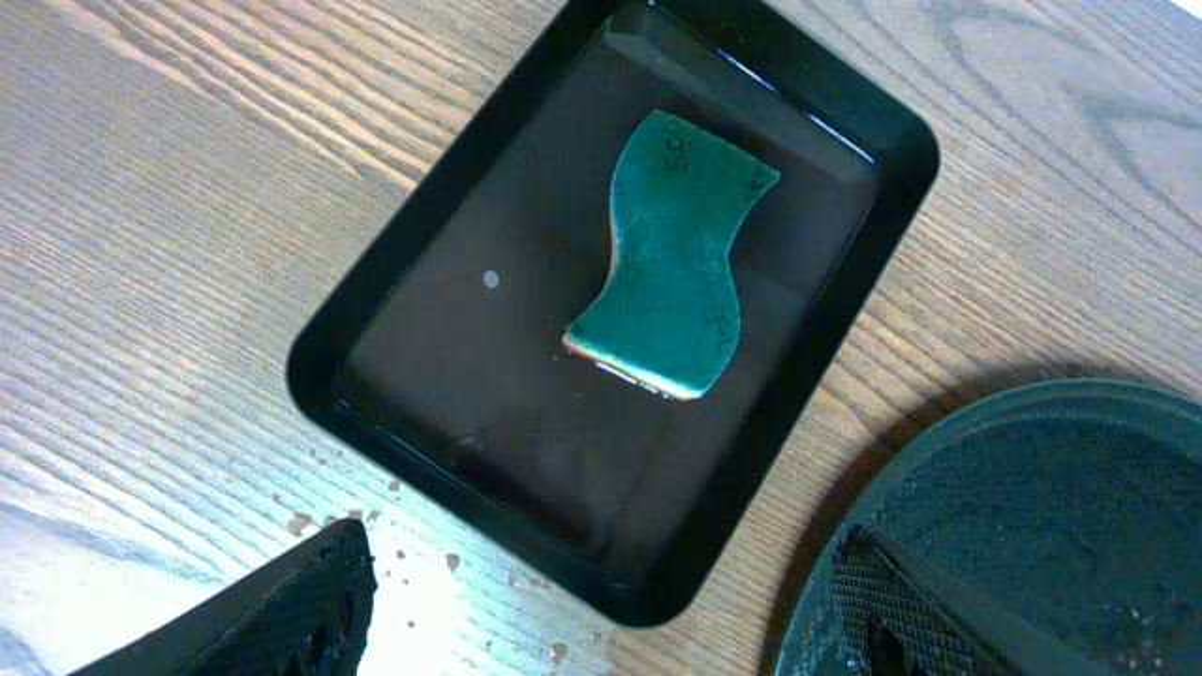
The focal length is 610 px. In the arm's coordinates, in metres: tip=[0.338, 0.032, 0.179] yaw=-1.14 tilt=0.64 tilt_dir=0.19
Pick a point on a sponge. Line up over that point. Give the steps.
Sponge: at (671, 254)
Spot straight below the gripper: (530, 479)
Gap right in the picture ≈ 0.057 m
Gap up in the picture ≈ 0.100 m
Picture right, in the arm's axes = (cos(yaw), sin(yaw)) = (cos(-1.14), sin(-1.14)) = (0.418, -0.909)
Picture up, in the arm's axes = (-sin(yaw), cos(yaw)) = (0.909, 0.418)
Move = gap right × picture right + gap up × picture up = 0.057 × (0.418, -0.909) + 0.100 × (0.909, 0.418) = (0.115, -0.010) m
Target = tip + move = (0.338, 0.032) + (0.115, -0.010) = (0.453, 0.022) m
Length of the move = √(0.115² + (-0.010)²) = 0.115 m
Lined up before moving (within 0.02 m)? 0.115 ≥ 0.02, so no
